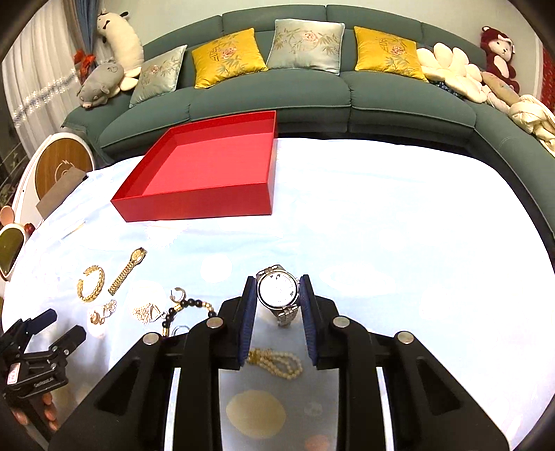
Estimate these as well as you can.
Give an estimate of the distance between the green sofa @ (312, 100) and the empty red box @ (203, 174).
63.4 cm.
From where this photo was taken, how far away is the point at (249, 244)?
23.3 cm.
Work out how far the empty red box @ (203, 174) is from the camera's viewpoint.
34.2 cm.
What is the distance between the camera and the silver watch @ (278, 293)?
11.1 cm.
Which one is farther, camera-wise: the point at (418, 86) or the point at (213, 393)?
The point at (418, 86).
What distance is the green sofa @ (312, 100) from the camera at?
74.8 cm.
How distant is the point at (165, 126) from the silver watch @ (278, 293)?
104.5 cm.
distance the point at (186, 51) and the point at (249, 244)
154.9 cm.
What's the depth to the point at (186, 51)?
100.6 cm.
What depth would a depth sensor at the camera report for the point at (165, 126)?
85.2 cm.
